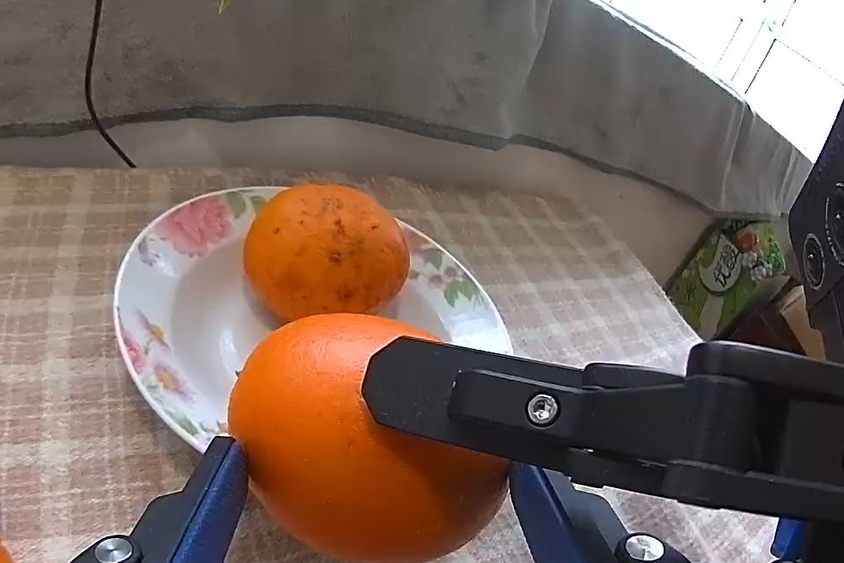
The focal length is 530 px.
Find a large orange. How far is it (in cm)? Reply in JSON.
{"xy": [363, 491], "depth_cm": 10.9}
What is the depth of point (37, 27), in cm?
23.4
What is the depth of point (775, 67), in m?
1.456
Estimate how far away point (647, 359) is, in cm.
34.8
